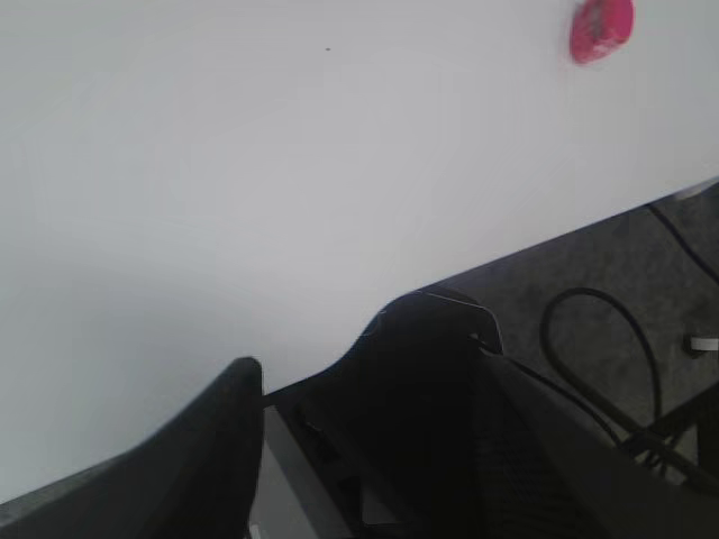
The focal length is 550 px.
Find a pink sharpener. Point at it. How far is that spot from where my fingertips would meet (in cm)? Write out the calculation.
Where the fingertips would meet: pixel (371, 396), depth ≈ 12.0 cm
Pink sharpener: pixel (601, 27), depth ≈ 33.2 cm
Ahead = object depth - fingertip depth = 33.2 - 12.0 = 21.2 cm
Right of the fingertips ≈ 14.1 cm
Down from the fingertips ≈ -16.5 cm
Distance = √(ahead² + right² + down²) = √(21.2² + 14.1² + (-16.5)²) = 30.3 cm
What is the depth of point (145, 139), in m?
0.284
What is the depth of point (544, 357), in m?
1.230
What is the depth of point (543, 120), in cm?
35.9
